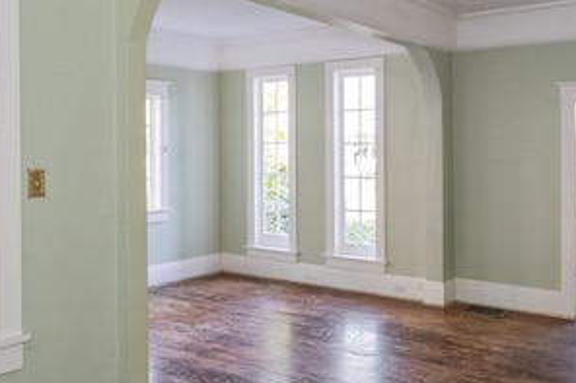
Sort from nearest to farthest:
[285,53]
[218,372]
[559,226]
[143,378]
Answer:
[143,378]
[218,372]
[559,226]
[285,53]

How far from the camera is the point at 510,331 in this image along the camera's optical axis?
17.8ft

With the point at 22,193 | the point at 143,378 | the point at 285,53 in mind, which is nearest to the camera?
the point at 22,193

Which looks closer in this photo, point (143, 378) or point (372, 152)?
point (143, 378)

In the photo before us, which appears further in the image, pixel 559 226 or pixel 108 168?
pixel 559 226

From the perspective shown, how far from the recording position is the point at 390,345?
4997mm

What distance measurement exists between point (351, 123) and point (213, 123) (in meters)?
1.75

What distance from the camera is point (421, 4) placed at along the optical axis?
5.57 metres

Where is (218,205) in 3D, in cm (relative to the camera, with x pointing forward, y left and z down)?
(781, 85, 16)

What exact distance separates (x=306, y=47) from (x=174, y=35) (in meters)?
1.46

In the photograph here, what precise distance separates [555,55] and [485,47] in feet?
2.00

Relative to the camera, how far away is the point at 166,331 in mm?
5242

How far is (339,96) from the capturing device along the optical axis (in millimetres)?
6897

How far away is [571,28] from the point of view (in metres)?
5.72

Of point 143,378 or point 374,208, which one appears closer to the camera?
point 143,378

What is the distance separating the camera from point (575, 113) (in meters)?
5.79

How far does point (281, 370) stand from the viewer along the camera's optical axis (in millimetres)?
4387

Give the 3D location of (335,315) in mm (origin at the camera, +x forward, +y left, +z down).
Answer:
(5870, -408, 1100)

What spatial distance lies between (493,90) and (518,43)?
1.54 ft

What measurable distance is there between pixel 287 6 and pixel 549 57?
285cm

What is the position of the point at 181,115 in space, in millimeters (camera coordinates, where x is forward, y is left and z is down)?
(7271, 1215, -865)

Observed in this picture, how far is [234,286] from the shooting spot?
7.02m

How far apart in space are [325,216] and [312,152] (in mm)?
713
